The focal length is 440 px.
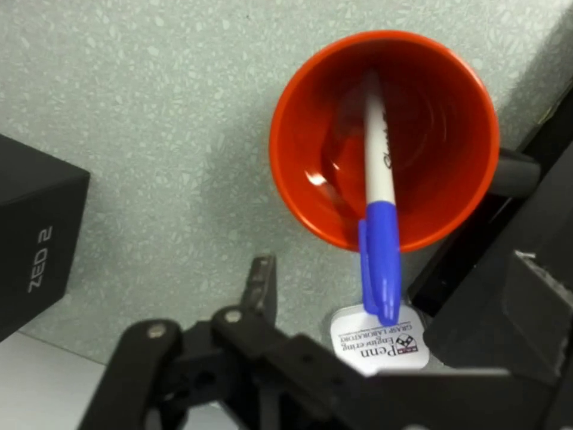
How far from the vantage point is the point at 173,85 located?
10.34 inches

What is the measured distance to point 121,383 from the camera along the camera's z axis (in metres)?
0.092

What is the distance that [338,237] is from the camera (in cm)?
18.4

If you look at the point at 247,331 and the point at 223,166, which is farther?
the point at 223,166

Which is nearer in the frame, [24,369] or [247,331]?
[247,331]

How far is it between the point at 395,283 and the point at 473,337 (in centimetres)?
7.9

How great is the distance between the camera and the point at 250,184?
27.3cm

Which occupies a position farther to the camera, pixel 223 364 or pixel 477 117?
pixel 477 117

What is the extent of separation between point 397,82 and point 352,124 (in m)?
0.034

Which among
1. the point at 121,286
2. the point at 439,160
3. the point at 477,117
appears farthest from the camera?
the point at 121,286

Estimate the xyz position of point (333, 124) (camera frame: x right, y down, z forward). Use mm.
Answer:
(26, -49, 237)

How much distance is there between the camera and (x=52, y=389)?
358 millimetres

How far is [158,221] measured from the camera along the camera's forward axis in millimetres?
294

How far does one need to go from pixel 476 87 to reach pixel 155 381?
0.137m

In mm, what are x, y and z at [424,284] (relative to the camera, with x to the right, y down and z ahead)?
(83, 42, 259)

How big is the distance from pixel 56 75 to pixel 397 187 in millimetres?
216

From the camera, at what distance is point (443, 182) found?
0.626ft

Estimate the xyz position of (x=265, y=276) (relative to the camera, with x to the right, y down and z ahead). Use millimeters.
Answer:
(-7, 20, 139)

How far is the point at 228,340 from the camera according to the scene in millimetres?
107

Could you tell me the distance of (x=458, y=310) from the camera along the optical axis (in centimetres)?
20.9

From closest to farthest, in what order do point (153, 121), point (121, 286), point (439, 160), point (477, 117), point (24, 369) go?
point (477, 117) < point (439, 160) < point (153, 121) < point (121, 286) < point (24, 369)

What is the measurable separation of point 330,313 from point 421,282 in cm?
6.5

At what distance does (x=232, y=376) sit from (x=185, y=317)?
20.8cm
